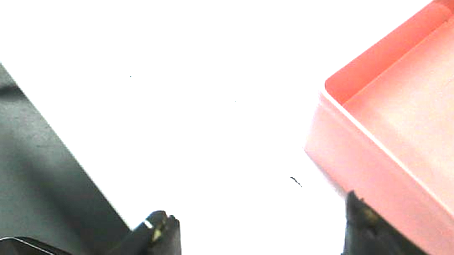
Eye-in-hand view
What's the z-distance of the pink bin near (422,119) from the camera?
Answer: Roughly 442 mm.
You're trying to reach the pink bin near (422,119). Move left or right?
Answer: Right.
